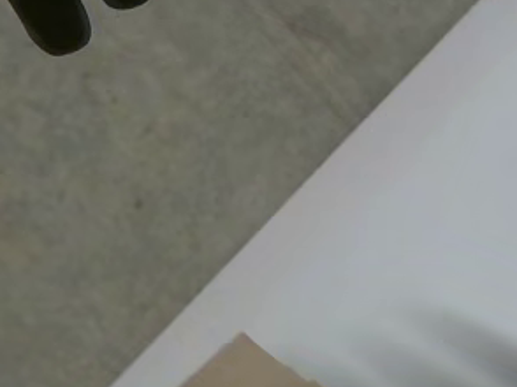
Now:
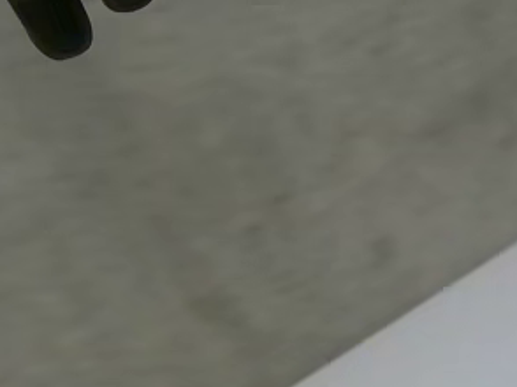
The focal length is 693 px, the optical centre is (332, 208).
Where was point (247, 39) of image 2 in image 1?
out of view
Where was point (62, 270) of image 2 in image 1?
[165, 18]
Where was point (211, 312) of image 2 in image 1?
[310, 28]
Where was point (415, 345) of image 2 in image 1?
[514, 2]
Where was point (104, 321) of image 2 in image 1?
[217, 58]
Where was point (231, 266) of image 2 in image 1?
out of view
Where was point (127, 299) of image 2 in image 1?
[231, 33]
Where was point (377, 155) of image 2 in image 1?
out of view
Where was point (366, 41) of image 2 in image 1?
out of view
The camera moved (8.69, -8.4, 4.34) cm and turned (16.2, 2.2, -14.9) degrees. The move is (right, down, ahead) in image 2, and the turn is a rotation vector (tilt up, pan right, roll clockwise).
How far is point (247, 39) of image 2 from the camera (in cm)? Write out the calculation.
In image 1: out of view, so can't triangulate
Depth ~ 68.5 cm
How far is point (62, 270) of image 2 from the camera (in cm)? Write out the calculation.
In image 1: (165, 18)
Lens distortion: small
Corrected for the turn = (165, 18) rotated by (-16.2, -2.2, 14.9) degrees = (173, 177)
Disparity in x = 173 - 62 = 111 px
Pixels from centre = 173 - 332 = -159 px
Depth = (focal length * move right - pixels from centre * move ahead) / disparity = (693 * 8.69 - (-159) * 4.34) / 111 = (6022.17 - (-690.06)) / 111 = 6712.23 / 111 = 60.5 cm
